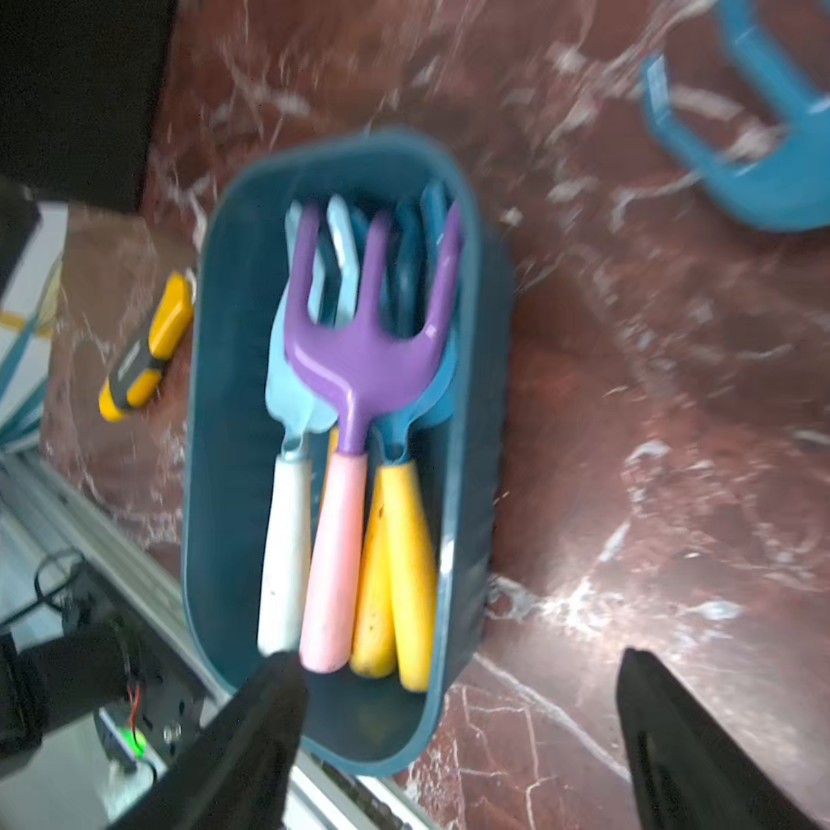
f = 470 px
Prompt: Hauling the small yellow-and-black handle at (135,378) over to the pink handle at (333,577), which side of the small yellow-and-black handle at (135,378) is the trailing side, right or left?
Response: Left

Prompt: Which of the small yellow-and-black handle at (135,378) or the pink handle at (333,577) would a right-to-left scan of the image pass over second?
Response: The small yellow-and-black handle

